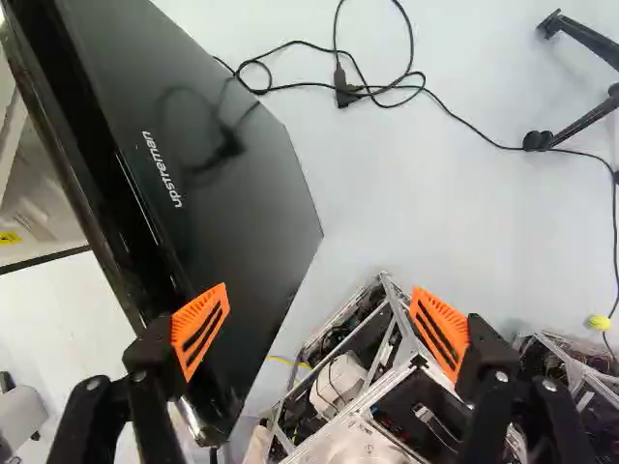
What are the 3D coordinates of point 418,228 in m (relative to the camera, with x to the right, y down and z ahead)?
(0.398, -0.052, 0.922)

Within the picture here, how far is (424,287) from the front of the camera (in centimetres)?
96.8

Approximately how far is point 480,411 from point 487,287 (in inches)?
42.10

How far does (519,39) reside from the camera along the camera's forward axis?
0.746m

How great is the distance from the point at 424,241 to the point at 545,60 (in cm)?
73.3

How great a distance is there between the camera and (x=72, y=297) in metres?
1.194

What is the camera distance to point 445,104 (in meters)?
0.820

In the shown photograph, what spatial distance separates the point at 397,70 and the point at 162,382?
1.036 m

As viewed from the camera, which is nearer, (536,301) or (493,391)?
(493,391)

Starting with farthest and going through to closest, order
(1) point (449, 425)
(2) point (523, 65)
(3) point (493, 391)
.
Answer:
1. (2) point (523, 65)
2. (1) point (449, 425)
3. (3) point (493, 391)

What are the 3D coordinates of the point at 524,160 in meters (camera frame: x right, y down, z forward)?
(0.755, -0.296, 0.832)

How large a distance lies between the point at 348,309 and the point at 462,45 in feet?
3.395

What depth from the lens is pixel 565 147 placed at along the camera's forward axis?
0.807 metres

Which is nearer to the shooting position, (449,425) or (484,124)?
(449,425)

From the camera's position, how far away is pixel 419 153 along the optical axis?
86.5 centimetres

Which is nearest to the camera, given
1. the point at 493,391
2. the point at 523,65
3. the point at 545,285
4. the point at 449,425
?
the point at 493,391

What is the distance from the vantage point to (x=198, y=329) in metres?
0.137

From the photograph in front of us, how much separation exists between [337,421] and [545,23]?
1310 mm

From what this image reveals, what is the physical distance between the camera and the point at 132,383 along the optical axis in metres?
0.100

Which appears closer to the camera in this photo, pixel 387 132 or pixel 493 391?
pixel 493 391

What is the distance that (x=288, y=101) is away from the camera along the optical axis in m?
0.871

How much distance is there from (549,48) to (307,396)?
4.562ft

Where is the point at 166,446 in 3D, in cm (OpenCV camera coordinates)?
(-5.3, 7.2, 7.9)
